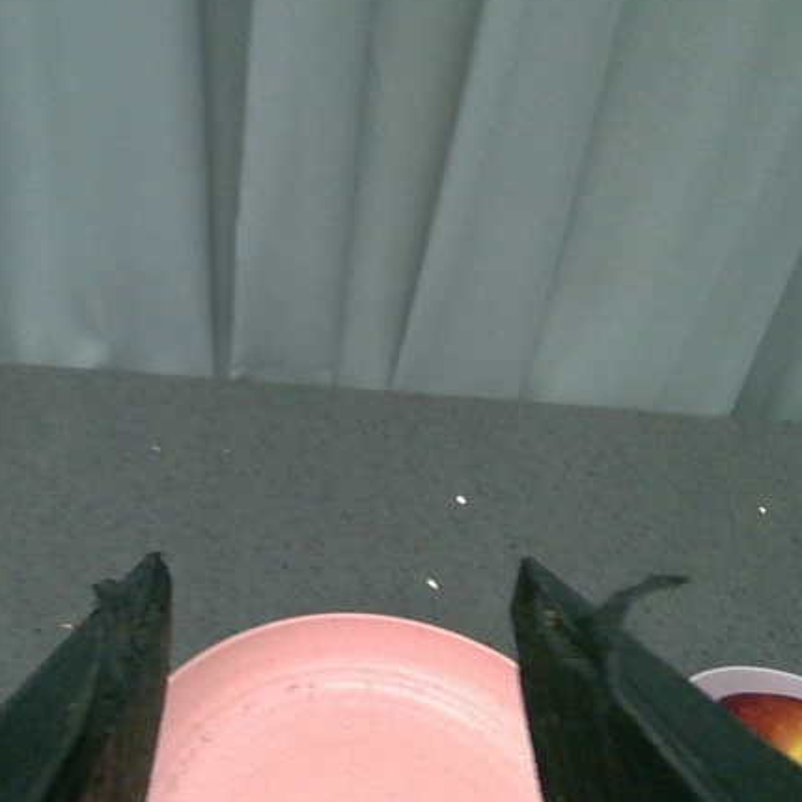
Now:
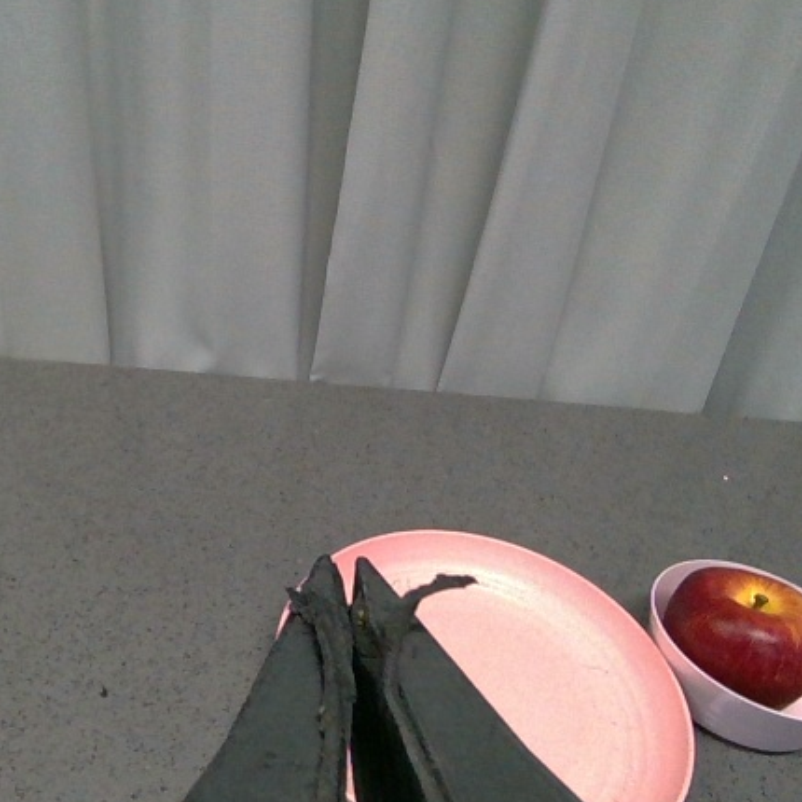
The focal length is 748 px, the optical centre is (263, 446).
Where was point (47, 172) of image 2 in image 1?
out of view
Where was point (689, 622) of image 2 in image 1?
hidden
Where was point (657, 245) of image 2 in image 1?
[676, 199]
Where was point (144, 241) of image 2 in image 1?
[4, 202]
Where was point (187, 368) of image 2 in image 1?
[77, 363]
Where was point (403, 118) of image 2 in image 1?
[325, 24]
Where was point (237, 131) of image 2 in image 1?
[105, 49]
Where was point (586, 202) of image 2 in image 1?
[580, 141]
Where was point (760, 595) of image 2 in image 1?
out of view
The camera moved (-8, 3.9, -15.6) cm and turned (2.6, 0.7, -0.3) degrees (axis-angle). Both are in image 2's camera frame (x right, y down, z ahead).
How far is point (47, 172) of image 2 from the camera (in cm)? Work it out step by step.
Same point in image 1: out of view, so can't triangulate
Estimated depth ≈ 65.5 cm
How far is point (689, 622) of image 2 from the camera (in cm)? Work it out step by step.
Same point in image 1: hidden, so can't triangulate
Estimated depth ≈ 42.1 cm
